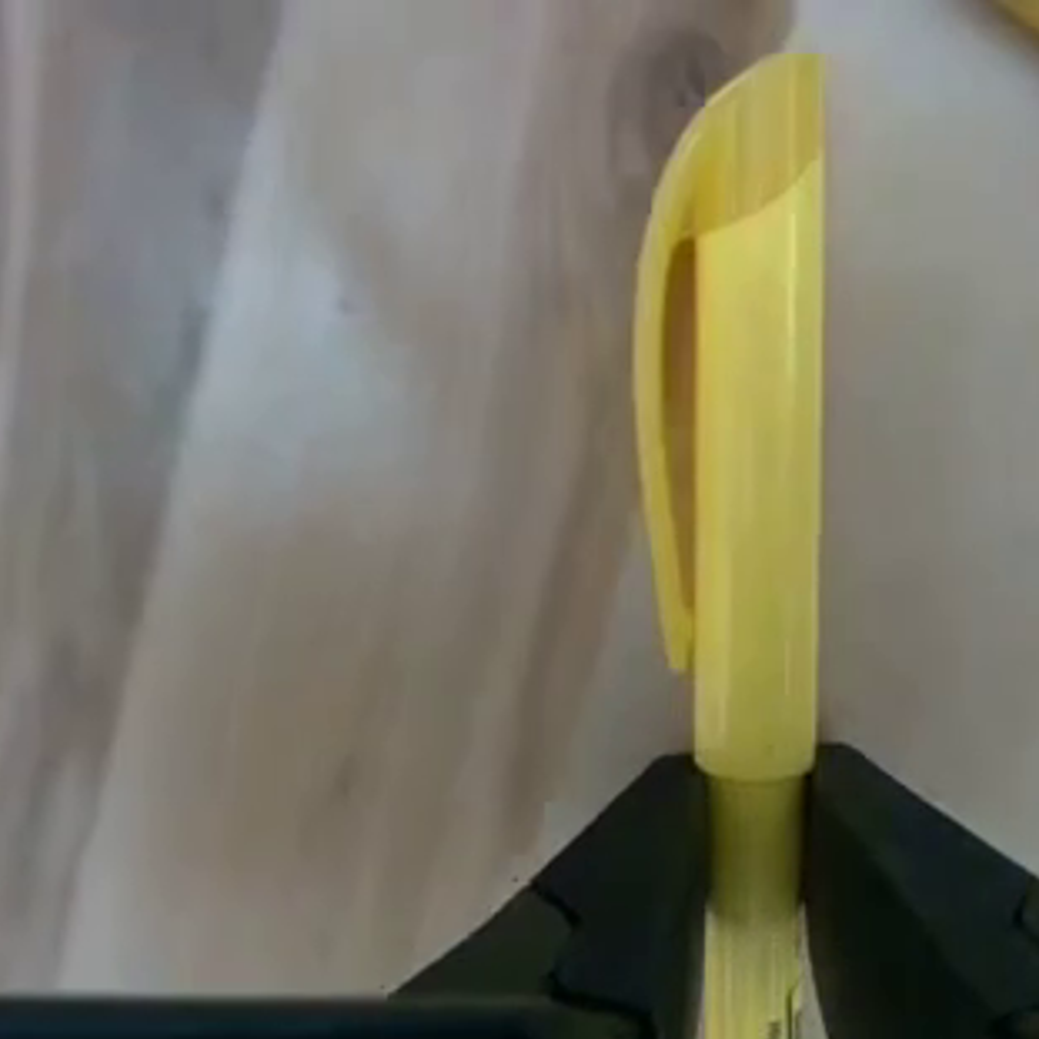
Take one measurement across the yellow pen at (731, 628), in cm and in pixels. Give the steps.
Actual size ~ 1.4 cm
Edge pixels: (663, 628), (816, 628)
Apparent size = 816 - 663 = 153 px
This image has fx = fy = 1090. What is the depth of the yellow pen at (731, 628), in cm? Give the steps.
Depth = focal length * actual size / apparent size = 1090 * 1.4 / 153 = 10.0 cm
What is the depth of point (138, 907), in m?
0.110
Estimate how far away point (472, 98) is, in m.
0.094
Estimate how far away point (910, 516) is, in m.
0.101
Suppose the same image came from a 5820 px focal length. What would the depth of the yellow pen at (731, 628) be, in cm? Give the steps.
Depth = focal length * actual size / apparent size = 5820 * 1.4 / 153 = 53.3 cm
